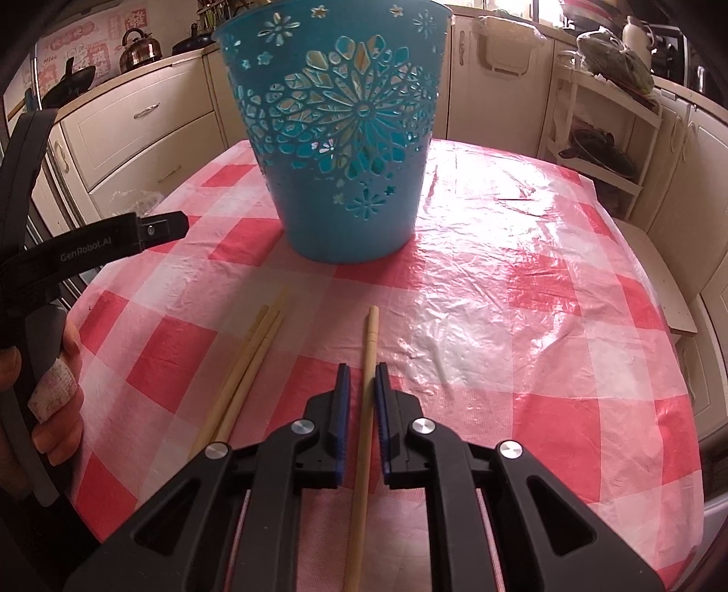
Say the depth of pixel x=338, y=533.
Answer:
0.084 meters.
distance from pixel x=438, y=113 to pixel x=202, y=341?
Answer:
1.081 meters.
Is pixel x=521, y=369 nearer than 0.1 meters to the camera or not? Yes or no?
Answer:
No.
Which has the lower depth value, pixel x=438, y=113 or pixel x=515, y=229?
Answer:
Pixel x=515, y=229.
